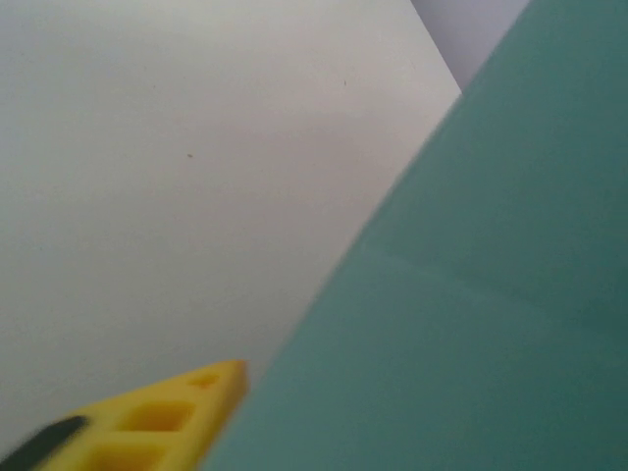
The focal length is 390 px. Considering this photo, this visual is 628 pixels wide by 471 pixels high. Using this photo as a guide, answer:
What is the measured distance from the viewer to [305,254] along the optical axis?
0.219 m

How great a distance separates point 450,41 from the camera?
65.5 centimetres

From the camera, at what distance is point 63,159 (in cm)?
14.8

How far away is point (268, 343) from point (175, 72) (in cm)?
15.1

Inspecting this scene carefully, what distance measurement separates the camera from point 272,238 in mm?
207

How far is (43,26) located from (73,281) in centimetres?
11.5

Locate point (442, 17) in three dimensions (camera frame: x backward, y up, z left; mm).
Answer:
(-655, 375, -226)

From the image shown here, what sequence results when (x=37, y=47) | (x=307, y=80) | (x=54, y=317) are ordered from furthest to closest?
(x=307, y=80)
(x=37, y=47)
(x=54, y=317)

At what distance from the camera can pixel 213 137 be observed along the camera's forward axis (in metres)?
0.206

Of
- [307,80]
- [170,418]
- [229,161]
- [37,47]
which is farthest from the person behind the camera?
[307,80]

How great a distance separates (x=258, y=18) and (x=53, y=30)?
6.26 inches

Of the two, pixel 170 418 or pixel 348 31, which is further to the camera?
pixel 348 31

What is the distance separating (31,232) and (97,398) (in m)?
0.061

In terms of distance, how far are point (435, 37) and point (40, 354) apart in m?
0.736

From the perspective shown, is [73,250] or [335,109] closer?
[73,250]

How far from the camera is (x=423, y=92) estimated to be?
18.81 inches

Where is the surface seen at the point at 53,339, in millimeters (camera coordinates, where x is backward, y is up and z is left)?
(-123, -33, 83)

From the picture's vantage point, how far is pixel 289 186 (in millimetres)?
233

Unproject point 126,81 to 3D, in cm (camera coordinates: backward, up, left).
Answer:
(-18.3, 7.3, 8.8)

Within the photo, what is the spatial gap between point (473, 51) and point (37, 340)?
715 mm

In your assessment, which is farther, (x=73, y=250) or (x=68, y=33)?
(x=68, y=33)

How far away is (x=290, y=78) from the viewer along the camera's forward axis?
28.4 centimetres

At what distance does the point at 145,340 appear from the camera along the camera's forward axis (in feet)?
0.467
